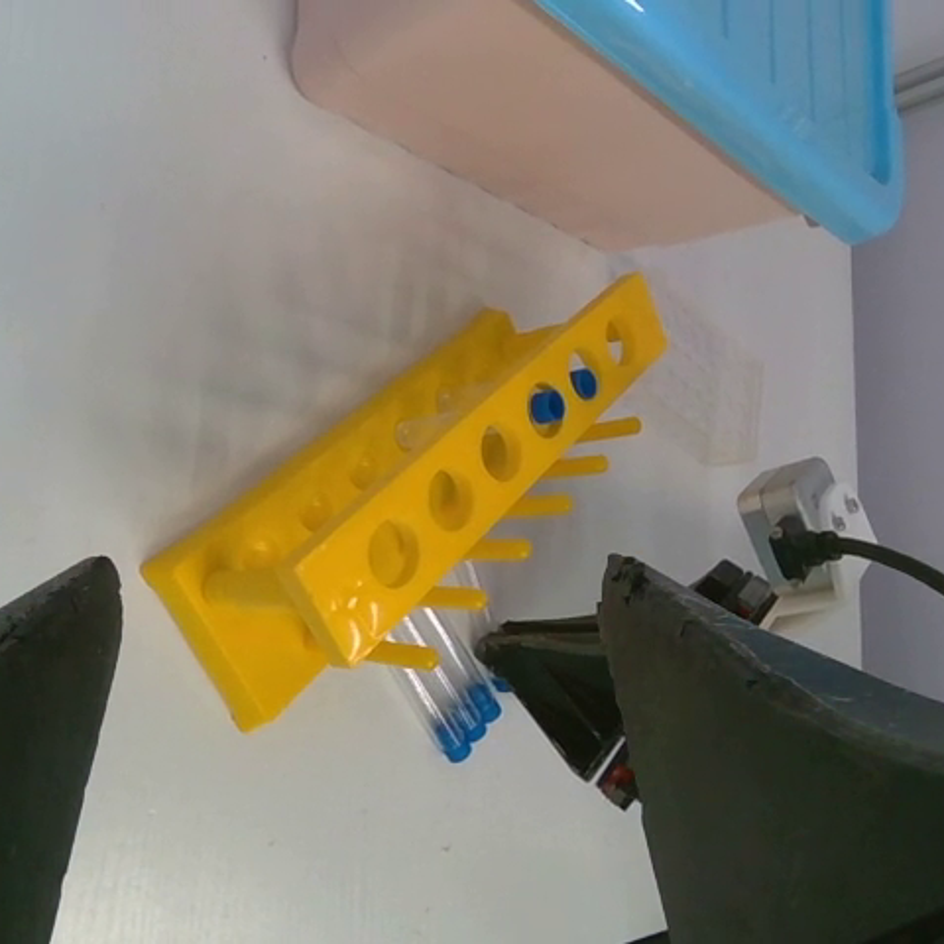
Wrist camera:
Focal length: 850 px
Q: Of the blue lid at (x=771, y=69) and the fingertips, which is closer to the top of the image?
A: The blue lid at (x=771, y=69).
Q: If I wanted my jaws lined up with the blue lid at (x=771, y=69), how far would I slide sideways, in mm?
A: Right by 169 mm.
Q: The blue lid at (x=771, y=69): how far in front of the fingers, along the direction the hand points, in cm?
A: 26.8 cm.
